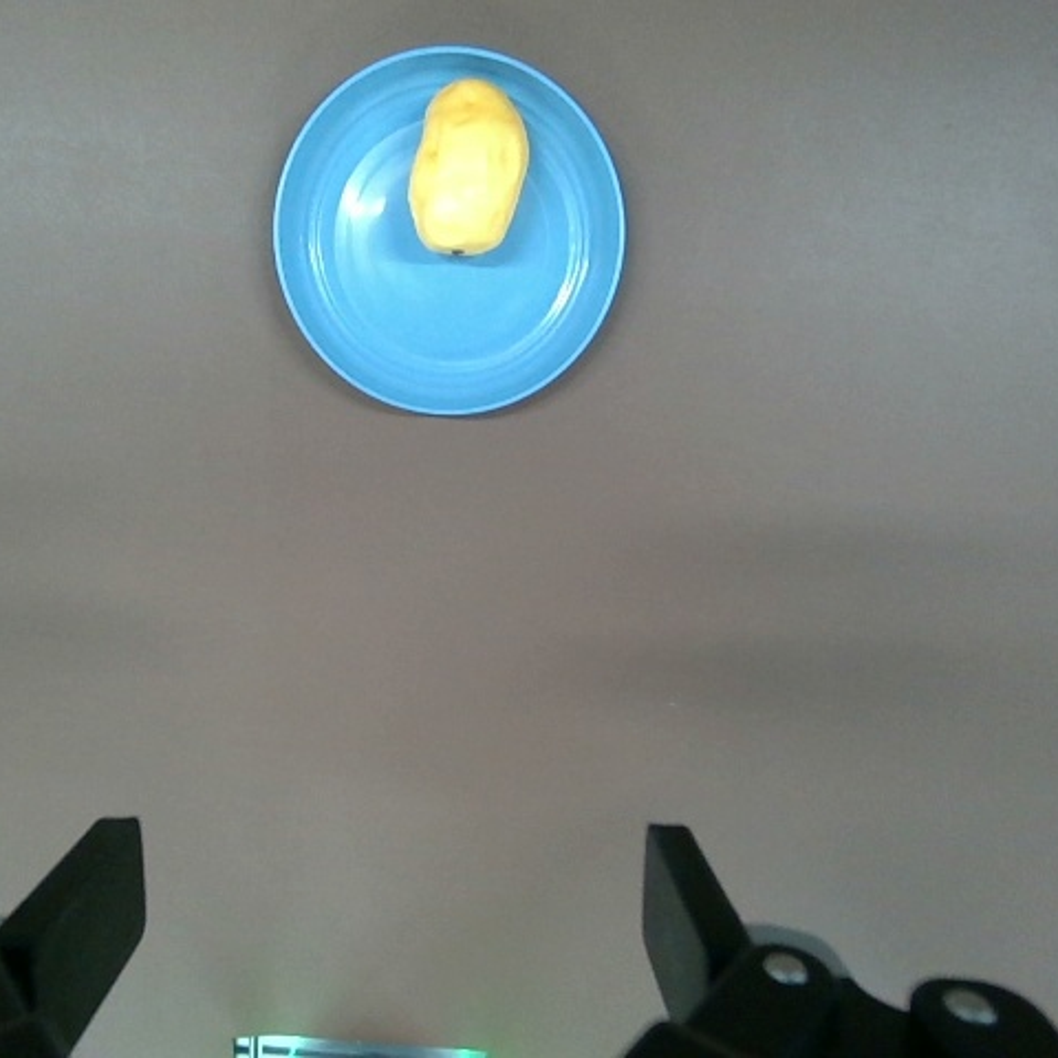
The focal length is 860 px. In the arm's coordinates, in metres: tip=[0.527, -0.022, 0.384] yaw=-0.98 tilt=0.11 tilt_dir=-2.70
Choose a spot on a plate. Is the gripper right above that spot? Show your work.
Plate: pixel (430, 331)
Going straight down, the gripper lands at: (444, 489)
Offset right in the image ≈ -0.007 m
Offset up in the image ≈ 0.097 m
Image right, in the arm's axes = (cos(yaw), sin(yaw)) = (cos(-0.98), sin(-0.98)) = (0.557, -0.830)
Image up, in the arm's axes = (-sin(yaw), cos(yaw)) = (0.830, 0.557)
Move = offset right · image right + offset up · image up = -0.007 · (0.557, -0.830) + 0.097 · (0.830, 0.557) = (0.077, 0.060) m
Target = tip + move = (0.527, -0.022) + (0.077, 0.060) = (0.604, 0.038) m
Length of the move = √(0.077² + 0.060²) = 0.098 m
Lined up (within 0.02 m)? 0.098 ≥ 0.02, so no
